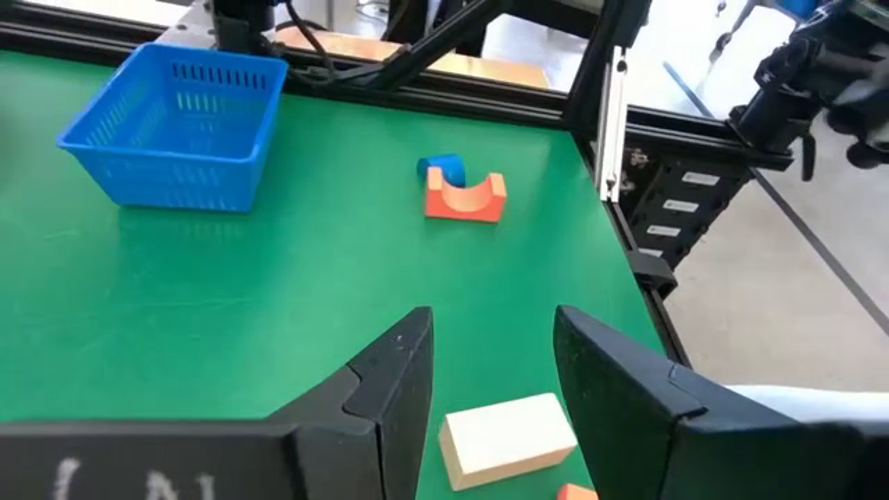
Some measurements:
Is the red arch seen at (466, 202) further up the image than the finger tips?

yes

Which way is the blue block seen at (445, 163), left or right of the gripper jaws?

left

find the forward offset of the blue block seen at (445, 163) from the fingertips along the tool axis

0.279 m

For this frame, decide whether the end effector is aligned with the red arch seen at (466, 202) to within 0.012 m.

no

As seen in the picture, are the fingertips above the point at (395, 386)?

yes

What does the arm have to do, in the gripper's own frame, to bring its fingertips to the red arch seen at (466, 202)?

0.003 m right; 0.028 m down; 0.256 m forward

